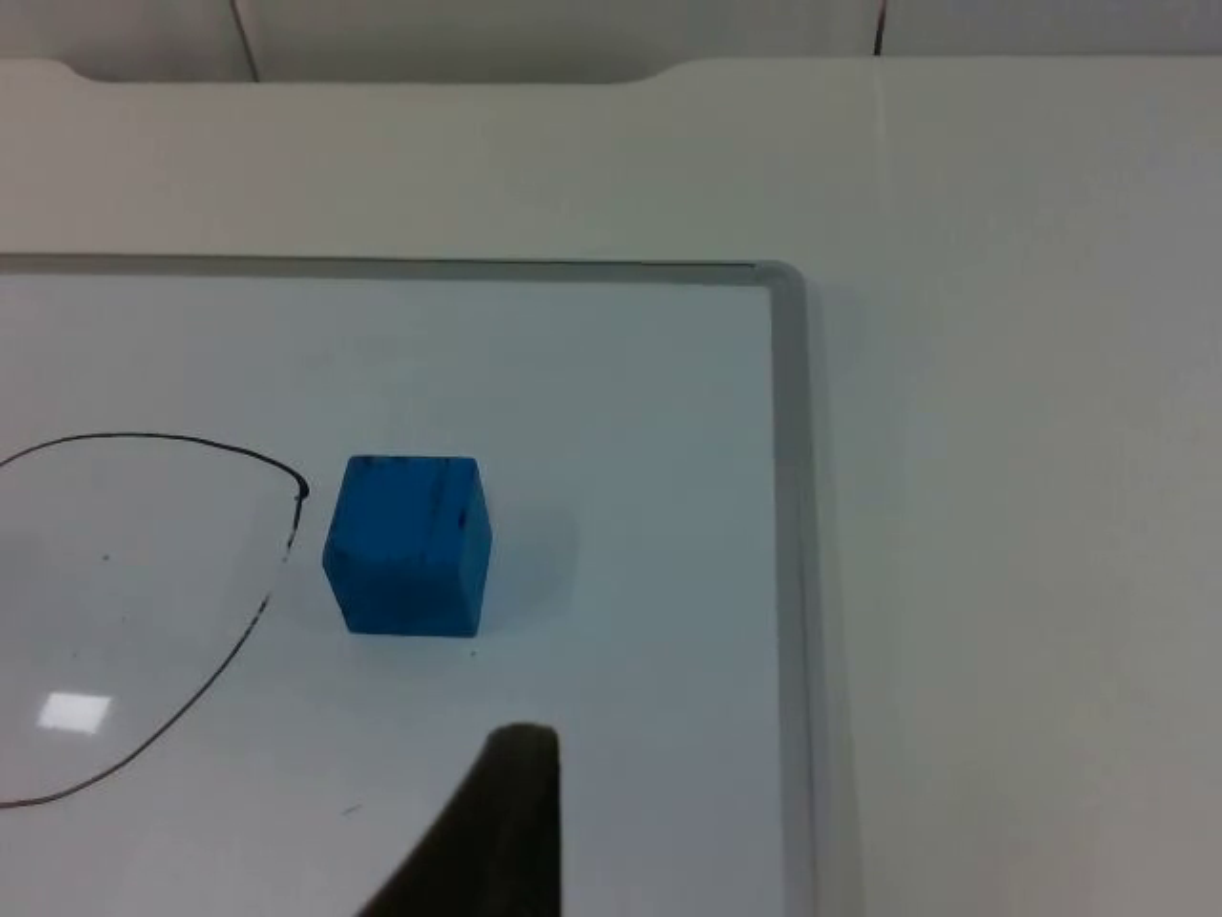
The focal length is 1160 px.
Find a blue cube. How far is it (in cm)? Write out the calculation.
Location: (407, 545)
Edge pixels: (405, 634), (409, 456)
Size in pixels = √((409 - 405)² + (634 - 456)²) = 178 px
Physical size ≈ 6.8 cm
Distance from the camera = focal length × physical size / size in pixels = 1160 × 6.8 / 178 = 44.3 cm
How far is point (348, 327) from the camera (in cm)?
56.6
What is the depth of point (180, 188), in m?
0.65
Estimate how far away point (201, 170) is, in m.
0.66
